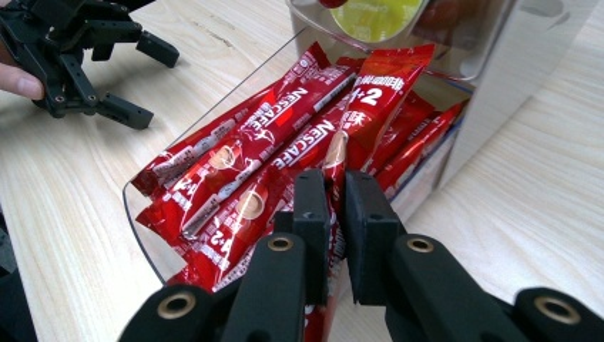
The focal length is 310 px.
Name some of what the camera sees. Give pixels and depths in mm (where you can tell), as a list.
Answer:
- clear tray (146, 245)
- white dispenser (499, 79): 141 mm
- red coffee sachet (373, 100)

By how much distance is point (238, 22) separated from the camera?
1.300ft

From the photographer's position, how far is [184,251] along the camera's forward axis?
15.6 cm

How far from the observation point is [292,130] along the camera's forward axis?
6.90 inches

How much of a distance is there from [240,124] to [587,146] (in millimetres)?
249

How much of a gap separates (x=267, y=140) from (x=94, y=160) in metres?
0.200

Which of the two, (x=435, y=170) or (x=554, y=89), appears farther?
(x=554, y=89)

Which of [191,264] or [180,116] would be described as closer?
[191,264]

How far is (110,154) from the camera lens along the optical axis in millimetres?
281

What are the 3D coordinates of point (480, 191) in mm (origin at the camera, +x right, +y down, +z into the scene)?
(125, 15, 214)

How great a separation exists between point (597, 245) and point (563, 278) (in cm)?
3.3

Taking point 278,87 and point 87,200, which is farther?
point 87,200

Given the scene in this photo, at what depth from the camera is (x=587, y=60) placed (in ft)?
0.907

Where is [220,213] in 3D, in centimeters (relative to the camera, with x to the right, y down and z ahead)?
(-4.3, 2.2, 16.4)

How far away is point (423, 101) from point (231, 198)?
11.4 cm

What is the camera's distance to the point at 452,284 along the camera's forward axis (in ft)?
0.182

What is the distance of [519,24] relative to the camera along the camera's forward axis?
0.116 metres

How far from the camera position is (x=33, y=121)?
0.325 m
